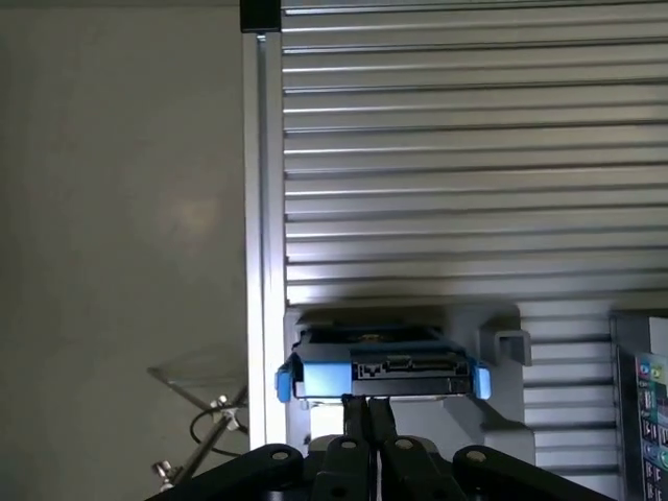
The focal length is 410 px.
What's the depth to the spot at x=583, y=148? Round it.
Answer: Depth: 0.39 metres.
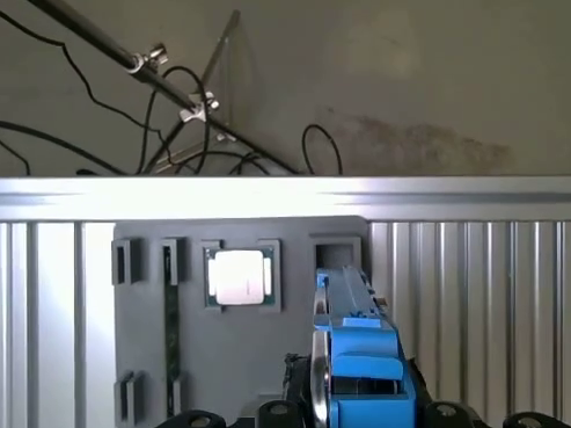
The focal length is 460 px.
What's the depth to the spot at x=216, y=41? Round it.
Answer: Depth: 1.22 metres.
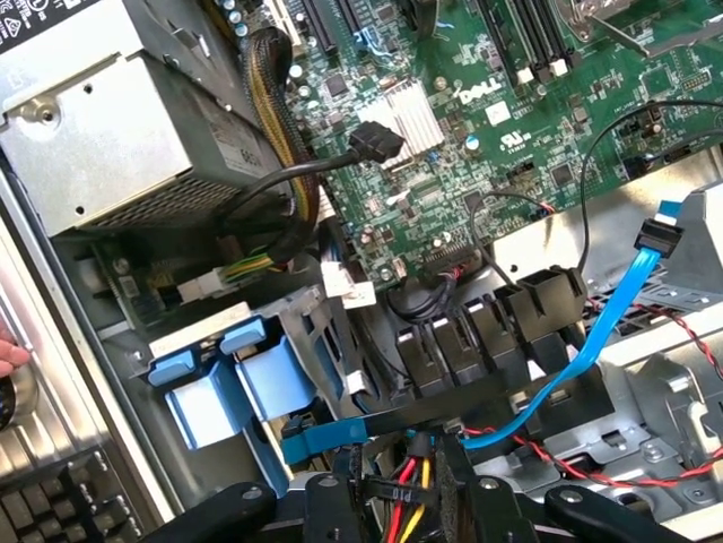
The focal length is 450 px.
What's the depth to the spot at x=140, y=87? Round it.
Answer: Depth: 0.16 metres.
